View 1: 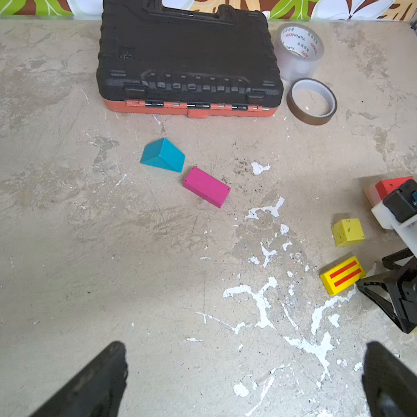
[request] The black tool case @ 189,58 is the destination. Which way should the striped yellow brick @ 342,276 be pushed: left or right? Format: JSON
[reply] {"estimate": "left"}
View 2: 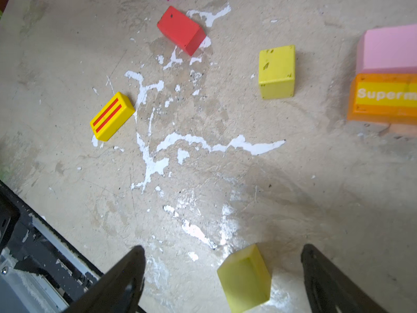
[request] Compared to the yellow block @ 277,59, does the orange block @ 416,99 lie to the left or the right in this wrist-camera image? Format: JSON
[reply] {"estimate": "right"}
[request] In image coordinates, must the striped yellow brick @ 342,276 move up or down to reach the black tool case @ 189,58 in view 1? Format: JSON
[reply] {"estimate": "up"}
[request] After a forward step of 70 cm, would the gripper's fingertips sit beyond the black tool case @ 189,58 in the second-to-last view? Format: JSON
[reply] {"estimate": true}
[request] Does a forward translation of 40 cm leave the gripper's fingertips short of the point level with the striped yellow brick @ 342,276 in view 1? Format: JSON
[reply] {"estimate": false}
